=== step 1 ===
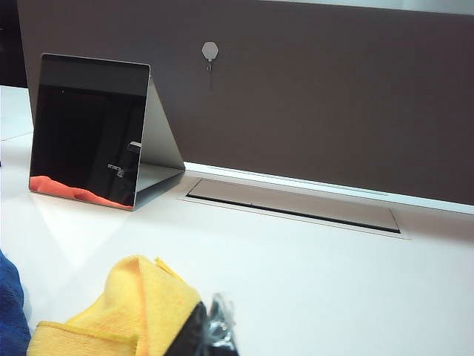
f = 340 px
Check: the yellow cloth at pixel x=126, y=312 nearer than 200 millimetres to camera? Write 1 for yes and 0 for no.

0

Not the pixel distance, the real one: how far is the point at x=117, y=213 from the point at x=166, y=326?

304 millimetres.

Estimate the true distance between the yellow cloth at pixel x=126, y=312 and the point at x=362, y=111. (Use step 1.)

517 millimetres.

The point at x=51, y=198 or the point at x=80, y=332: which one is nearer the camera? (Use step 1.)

The point at x=80, y=332.

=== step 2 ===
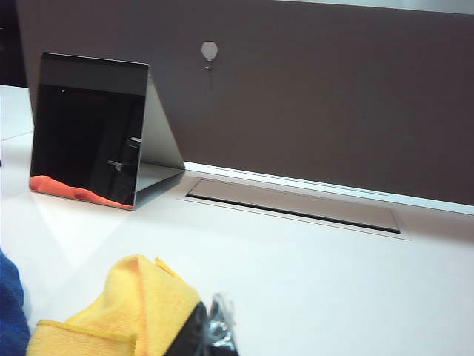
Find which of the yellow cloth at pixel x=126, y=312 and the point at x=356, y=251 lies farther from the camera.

The point at x=356, y=251.

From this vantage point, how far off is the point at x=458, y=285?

427 millimetres.

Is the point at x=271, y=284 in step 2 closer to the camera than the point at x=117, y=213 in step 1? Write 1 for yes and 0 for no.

1

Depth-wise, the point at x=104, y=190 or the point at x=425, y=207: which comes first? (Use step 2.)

The point at x=104, y=190.

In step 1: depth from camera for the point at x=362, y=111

616 millimetres.

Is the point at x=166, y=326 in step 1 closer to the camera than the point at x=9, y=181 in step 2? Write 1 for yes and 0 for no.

1

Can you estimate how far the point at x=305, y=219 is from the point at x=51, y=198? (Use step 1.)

420 millimetres.

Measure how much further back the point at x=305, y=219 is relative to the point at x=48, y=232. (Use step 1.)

102 millimetres.

